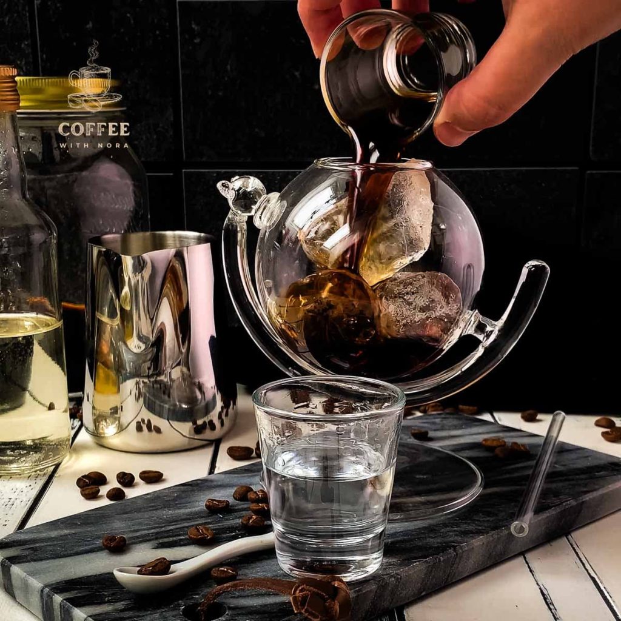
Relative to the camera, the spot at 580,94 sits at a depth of 28.3 in.
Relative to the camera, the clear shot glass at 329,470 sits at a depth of 18.6 in.
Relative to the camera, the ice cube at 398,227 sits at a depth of 20.4 in.
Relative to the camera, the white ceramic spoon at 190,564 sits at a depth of 18.8 in.
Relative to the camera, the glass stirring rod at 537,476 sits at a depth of 22.4 in.
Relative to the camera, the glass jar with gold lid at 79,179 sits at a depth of 26.4 in.
